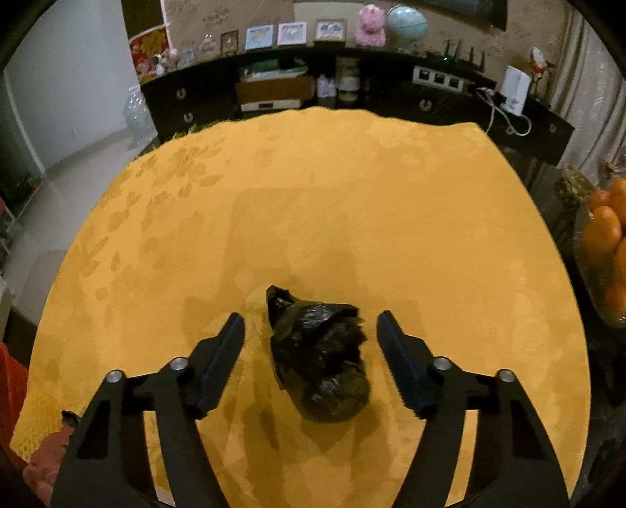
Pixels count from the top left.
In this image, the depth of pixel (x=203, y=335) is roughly 13.6 cm.
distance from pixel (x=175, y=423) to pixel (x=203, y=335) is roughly 9.7 cm
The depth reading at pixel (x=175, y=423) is 4.5 cm.
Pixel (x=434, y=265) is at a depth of 16.0 cm.
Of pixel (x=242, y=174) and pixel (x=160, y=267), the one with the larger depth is pixel (x=242, y=174).
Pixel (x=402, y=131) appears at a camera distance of 28.2 cm.
